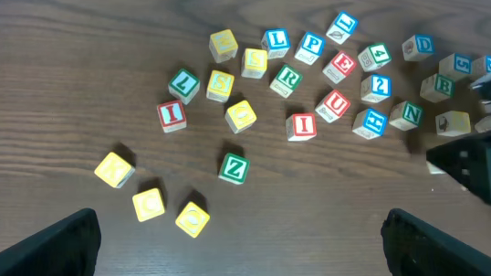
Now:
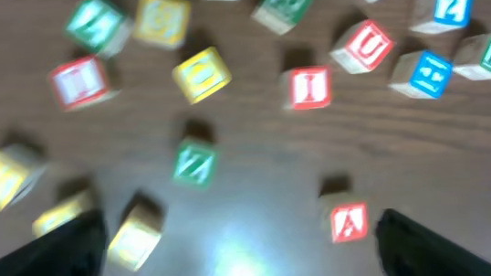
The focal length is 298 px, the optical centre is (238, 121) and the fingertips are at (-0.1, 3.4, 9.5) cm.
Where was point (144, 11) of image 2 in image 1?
[213, 77]
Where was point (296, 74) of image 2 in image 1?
[295, 116]
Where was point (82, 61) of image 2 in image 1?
[174, 102]
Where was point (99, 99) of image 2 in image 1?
[180, 125]
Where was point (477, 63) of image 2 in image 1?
[401, 117]
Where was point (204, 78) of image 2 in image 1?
[244, 115]
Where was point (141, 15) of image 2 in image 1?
[210, 80]
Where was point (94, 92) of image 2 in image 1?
[179, 120]
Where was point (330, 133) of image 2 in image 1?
[318, 159]
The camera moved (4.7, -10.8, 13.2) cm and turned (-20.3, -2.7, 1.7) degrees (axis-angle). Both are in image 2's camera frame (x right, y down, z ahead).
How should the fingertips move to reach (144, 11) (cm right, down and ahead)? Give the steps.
Same point in image 1: (213, 77)
Lens distortion: small
Without the rotation = (213, 77) rotated by (20.3, 2.7, -1.7) degrees = (222, -41)
Parallax in x = 222 − 144 = 78 px
Pixels from centre = 222 − 238 = -16 px
Depth = (focal length × move right − pixels from centre × move ahead) ÷ parallax = (298 × 4.7 − (-16) × 13.2) ÷ 78 = (1400.6 − (-211.2)) ÷ 78 = 1611.8 ÷ 78 = 20.7 cm
Right of the camera = (x − centre x) × depth ÷ focal length = (144 − 238) × 20.7 ÷ 298 = -6.5 cm
Down from the camera = (y − centre y) × depth ÷ focal length = (11 − 121) × 20.7 ÷ 298 = -7.6 cm
From the fingertips = (right, down, depth) − fingertips = (-6.5, -7.6, 20.7) − (-0.1, 3.4, 9.5) = (-6.4, -11.0, 11.2) cm
If I closed now, would that point be between the fingertips? no
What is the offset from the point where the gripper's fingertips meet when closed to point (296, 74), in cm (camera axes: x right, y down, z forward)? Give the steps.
Same point in image 1: (295, 116)
Lens distortion: small
Without the rotation = (295, 116) rotated by (20.3, 2.7, -1.7) degrees = (313, 2)
Parallax in y = 2 − 74 = -72 px
Pixels from centre = 2 − 121 = -119 px
Depth = (focal length × move down − pixels from centre × move ahead) ÷ parallax = (298 × (-10.8) − (-119) × 13.2) ÷ (-72) = (-3218.4 − (-1570.8)) ÷ (-72) = -1647.6 ÷ (-72) = 22.9 cm
Right of the camera = (x − centre x) × depth ÷ focal length = (296 − 238) × 22.9 ÷ 298 = 4.5 cm
Down from the camera = (y − centre y) × depth ÷ focal length = (74 − 121) × 22.9 ÷ 298 = -3.6 cm
From the fingertips = (right, down, depth) − fingertips = (4.5, -3.6, 22.9) − (-0.1, 3.4, 9.5) = (4.6, -7.0, 13.4) cm
If I closed now, would that point be between the fingertips? no
